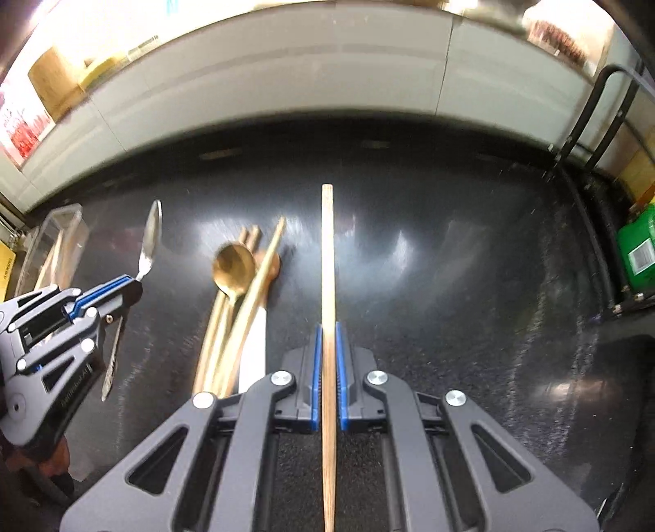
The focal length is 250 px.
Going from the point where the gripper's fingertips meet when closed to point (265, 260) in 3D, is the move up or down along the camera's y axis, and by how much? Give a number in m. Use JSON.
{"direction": "up", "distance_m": 0.043}

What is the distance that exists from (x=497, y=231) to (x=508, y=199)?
0.056 metres

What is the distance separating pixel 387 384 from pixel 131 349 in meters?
0.239

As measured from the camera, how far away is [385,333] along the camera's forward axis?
0.579 ft

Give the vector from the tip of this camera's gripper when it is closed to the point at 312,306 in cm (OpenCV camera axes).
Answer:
(-1.3, -0.8, 5.9)

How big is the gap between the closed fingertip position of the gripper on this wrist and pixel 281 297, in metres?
0.076

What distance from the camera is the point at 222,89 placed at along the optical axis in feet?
0.677

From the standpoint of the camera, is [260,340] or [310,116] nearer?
[260,340]

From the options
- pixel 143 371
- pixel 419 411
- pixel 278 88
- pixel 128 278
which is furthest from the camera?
pixel 278 88

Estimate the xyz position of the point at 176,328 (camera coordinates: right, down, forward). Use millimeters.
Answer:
(-134, 52, 186)

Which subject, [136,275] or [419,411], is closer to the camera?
[419,411]

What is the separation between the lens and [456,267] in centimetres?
19.4

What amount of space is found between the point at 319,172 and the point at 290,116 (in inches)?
3.03

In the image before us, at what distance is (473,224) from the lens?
21.0cm

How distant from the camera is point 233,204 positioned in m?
0.238

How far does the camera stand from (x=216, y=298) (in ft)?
0.644

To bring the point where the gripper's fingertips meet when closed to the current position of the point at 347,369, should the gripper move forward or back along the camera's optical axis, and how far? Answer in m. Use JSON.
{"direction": "back", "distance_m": 0.043}

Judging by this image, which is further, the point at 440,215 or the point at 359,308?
the point at 440,215

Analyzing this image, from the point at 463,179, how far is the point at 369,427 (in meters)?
0.261

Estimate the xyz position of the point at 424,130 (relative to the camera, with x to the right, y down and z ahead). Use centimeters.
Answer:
(10.7, -15.5, 23.7)

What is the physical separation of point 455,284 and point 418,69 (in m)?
0.213

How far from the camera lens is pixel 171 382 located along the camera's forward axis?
16.7cm

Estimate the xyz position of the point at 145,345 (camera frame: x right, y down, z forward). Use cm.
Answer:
(-17.1, 7.1, 18.1)

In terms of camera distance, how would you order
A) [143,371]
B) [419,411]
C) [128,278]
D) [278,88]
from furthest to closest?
[278,88]
[143,371]
[128,278]
[419,411]

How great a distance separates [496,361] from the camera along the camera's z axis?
0.518 feet

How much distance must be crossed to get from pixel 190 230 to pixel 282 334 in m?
0.149

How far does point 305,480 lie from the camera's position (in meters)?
0.133
